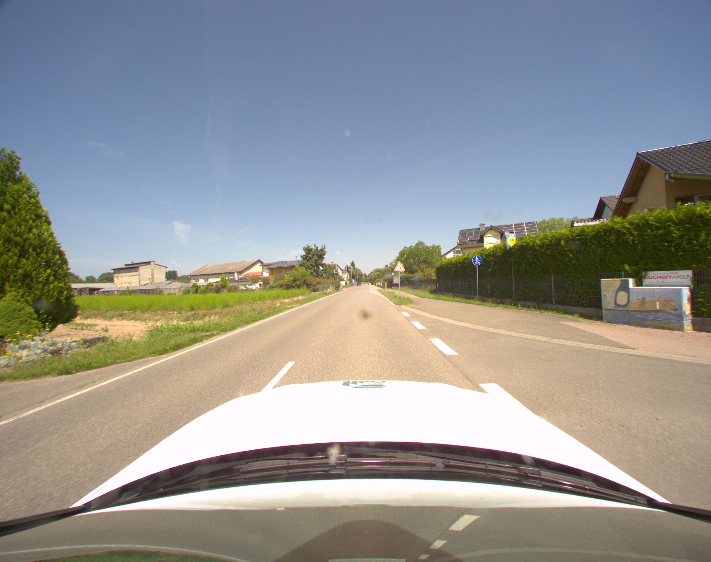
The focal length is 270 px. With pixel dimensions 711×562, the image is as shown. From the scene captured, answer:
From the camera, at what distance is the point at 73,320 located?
345 inches

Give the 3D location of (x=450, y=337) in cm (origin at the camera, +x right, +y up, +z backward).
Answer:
(239, -152, -705)

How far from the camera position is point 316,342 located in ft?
22.3

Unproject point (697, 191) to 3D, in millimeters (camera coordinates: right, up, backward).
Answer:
(17463, 4509, -13794)

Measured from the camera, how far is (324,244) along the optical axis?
57.4 meters

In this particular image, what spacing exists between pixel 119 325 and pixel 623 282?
83.2 ft

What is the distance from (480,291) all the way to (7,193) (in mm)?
20609

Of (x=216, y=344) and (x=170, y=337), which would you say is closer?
(x=216, y=344)

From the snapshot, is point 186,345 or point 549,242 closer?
point 186,345

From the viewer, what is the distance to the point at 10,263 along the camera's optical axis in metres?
7.19

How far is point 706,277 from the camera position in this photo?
7145 millimetres

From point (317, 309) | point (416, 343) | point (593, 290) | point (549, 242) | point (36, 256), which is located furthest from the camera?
point (317, 309)

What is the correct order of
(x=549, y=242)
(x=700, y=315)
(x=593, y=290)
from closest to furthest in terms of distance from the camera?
1. (x=700, y=315)
2. (x=593, y=290)
3. (x=549, y=242)

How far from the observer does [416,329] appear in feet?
27.3

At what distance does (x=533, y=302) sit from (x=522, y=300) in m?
0.95

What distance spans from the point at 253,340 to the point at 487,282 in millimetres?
13990

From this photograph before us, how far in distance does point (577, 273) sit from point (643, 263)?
2.00 m

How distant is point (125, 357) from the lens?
19.5 ft

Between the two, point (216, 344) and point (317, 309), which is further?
point (317, 309)

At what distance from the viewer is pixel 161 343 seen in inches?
281

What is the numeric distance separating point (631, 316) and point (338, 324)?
9.22m

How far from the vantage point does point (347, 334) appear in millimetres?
7744

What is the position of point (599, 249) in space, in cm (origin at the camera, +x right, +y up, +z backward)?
(821, 100, -913)
